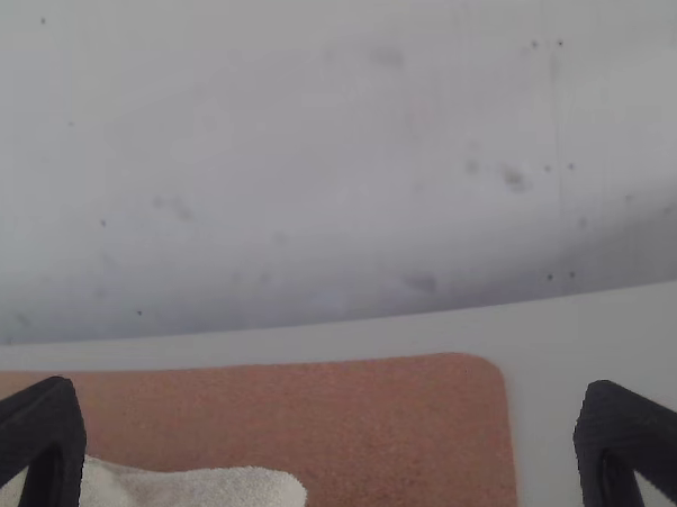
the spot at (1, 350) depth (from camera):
57 cm
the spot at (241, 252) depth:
84 cm
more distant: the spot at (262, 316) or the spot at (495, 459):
the spot at (262, 316)
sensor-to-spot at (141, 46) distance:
71 cm
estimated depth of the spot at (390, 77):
72 cm
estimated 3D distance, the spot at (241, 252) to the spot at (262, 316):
11 cm
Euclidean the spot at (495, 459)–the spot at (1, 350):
51 cm
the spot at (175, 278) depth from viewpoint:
86 cm
